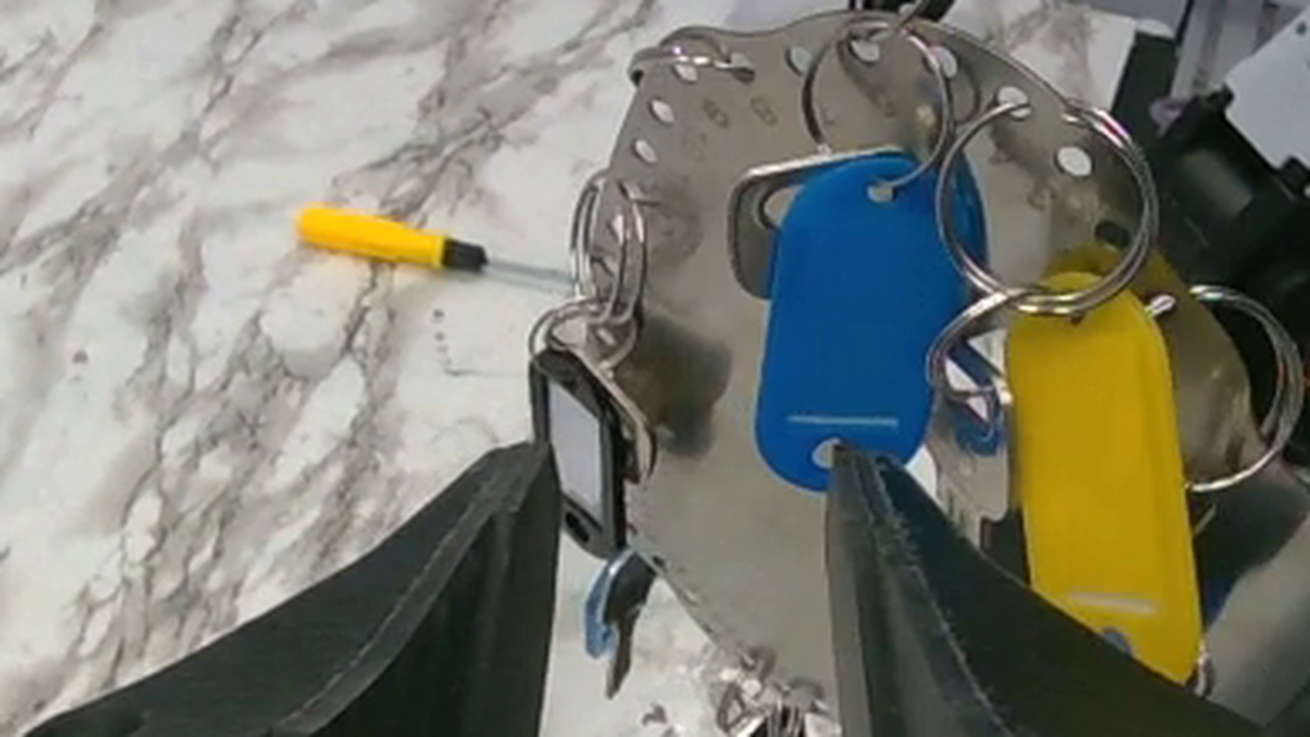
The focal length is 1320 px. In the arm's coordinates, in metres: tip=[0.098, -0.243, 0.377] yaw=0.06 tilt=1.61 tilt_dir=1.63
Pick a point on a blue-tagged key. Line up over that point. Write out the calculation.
Blue-tagged key: pixel (863, 277)
Going straight down, the gripper lands: below the picture
Gap right in the picture ≈ 0.020 m
Gap up in the picture ≈ 0.021 m
Picture right, in the arm's axes = (cos(yaw), sin(yaw)) = (cos(0.06), sin(0.06)) = (0.998, 0.060)
Picture up, in the arm's axes = (-sin(yaw), cos(yaw)) = (-0.060, 0.998)
Move = gap right · picture right + gap up · picture up = 0.020 · (0.998, 0.060) + 0.021 · (-0.060, 0.998) = (0.019, 0.022) m
Target = tip + move = (0.098, -0.243) + (0.019, 0.022) = (0.117, -0.221) m
Length of the move = √(0.019² + 0.022²) = 0.029 m
Lined up before moving (within 0.02 m)? 0.029 ≥ 0.02, so no
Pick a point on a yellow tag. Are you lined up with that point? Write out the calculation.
Yellow tag: pixel (1096, 449)
Going straight down, the gripper lands: below the picture
Gap right in the picture ≈ 0.044 m
Gap up in the picture ≈ -0.001 m
Picture right, in the arm's axes = (cos(yaw), sin(yaw)) = (cos(0.06), sin(0.06)) = (0.998, 0.060)
Picture up, in the arm's axes = (-sin(yaw), cos(yaw)) = (-0.060, 0.998)
Move = gap right · picture right + gap up · picture up = 0.044 · (0.998, 0.060) + (-0.001) · (-0.060, 0.998) = (0.044, 0.002) m
Target = tip + move = (0.098, -0.243) + (0.044, 0.002) = (0.142, -0.241) m
Length of the move = √(0.044² + 0.002²) = 0.044 m
Lined up (within 0.02 m)? 0.044 ≥ 0.02, so no
